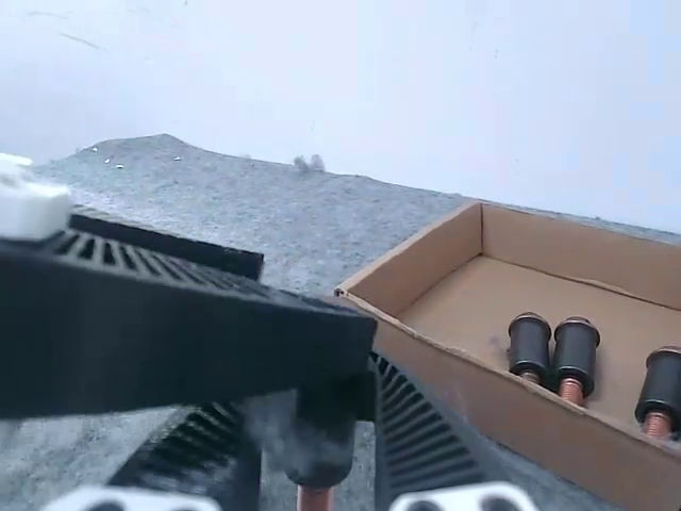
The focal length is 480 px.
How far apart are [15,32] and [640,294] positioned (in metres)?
0.910

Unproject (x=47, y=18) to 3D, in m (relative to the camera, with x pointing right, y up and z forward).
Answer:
(-0.434, 0.339, 0.681)

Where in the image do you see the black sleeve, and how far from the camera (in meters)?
(324, 430), 0.109 meters

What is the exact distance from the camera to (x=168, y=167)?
55.4 cm

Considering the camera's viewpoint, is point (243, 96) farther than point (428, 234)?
Yes

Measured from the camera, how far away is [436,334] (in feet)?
0.836

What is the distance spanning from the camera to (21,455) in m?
0.191

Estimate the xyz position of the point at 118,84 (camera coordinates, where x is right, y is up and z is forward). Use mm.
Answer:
(-316, 233, 654)

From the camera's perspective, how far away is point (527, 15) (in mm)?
363

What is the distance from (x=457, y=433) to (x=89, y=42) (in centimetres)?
74.9

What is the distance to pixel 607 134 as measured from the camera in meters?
0.366

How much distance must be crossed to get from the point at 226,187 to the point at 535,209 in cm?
29.6

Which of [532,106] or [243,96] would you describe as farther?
[243,96]

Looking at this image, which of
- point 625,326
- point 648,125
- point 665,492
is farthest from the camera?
point 648,125

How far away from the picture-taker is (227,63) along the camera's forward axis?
0.538 metres

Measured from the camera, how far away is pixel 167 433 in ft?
0.286

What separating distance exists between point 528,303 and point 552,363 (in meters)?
0.065

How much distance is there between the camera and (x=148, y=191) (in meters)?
0.481
